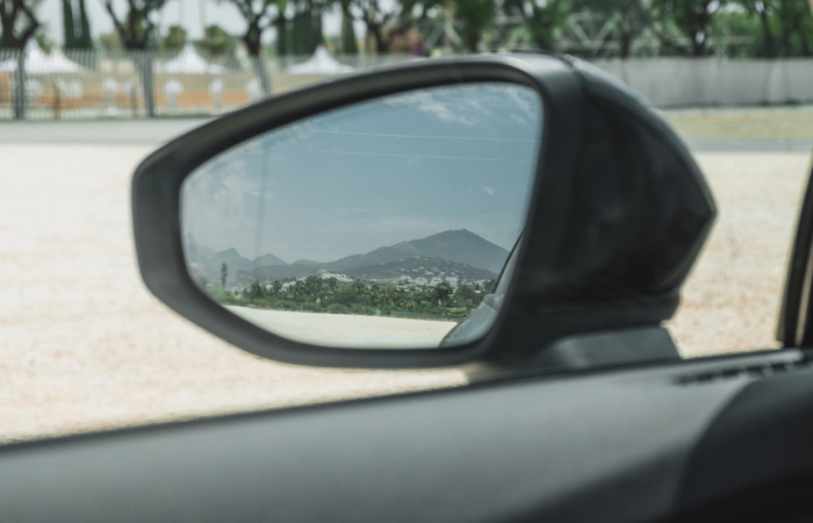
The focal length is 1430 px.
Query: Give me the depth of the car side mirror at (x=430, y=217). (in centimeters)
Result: 62.4 centimeters
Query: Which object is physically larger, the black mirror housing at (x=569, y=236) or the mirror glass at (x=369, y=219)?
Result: the black mirror housing
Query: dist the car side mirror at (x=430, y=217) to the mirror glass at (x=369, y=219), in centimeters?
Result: 2.6 centimeters
